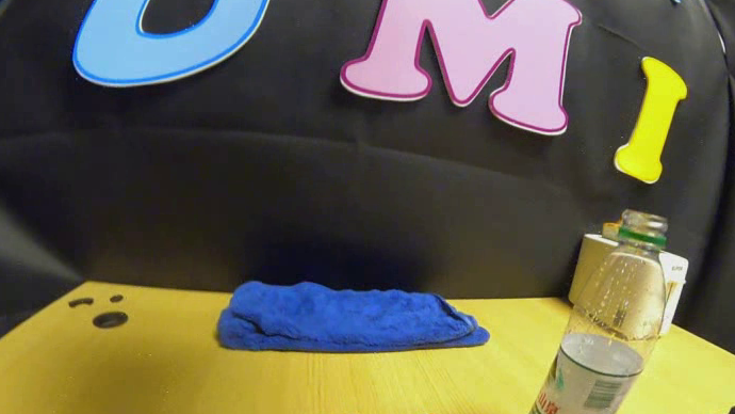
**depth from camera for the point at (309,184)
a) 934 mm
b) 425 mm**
b) 425 mm

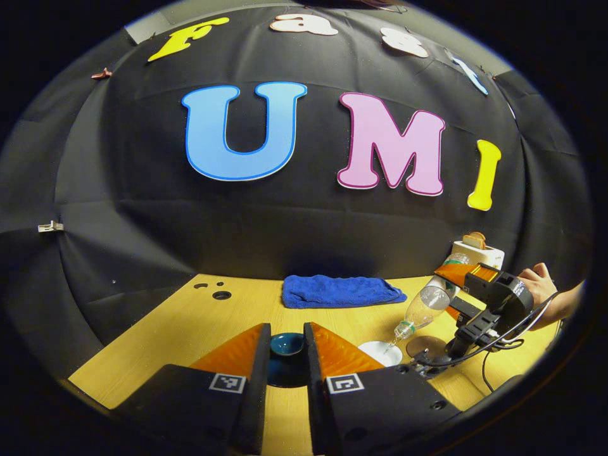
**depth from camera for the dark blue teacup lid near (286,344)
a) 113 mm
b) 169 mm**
a) 113 mm

